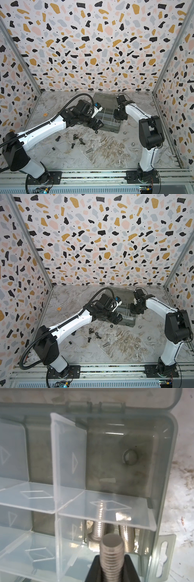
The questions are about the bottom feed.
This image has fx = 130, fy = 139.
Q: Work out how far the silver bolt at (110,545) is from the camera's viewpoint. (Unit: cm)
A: Roughly 8.1 cm.
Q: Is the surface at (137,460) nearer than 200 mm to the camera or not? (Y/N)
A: Y.
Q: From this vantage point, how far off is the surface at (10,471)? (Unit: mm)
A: Roughly 146 mm.
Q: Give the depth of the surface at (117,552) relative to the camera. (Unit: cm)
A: Roughly 8.0 cm.
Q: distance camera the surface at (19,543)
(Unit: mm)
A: Roughly 164 mm.
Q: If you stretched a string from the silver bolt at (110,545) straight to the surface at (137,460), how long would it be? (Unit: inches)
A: Roughly 3.2 in.
